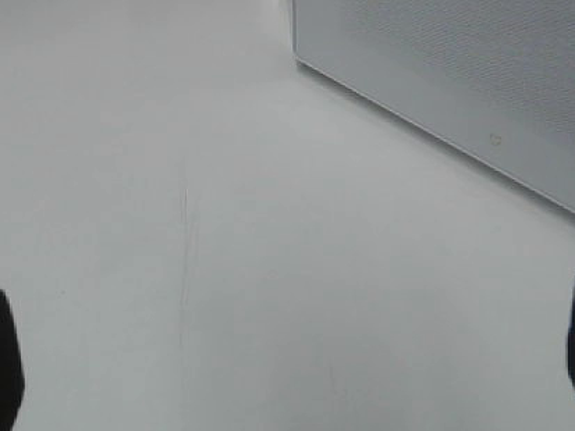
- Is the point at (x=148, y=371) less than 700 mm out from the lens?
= yes
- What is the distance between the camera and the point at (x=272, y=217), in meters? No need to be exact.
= 0.45
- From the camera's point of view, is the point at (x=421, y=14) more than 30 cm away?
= yes
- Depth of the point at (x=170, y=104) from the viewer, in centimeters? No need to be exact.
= 52
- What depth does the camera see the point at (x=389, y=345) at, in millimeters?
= 391
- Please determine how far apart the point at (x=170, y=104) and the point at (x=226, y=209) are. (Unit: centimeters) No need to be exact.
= 11
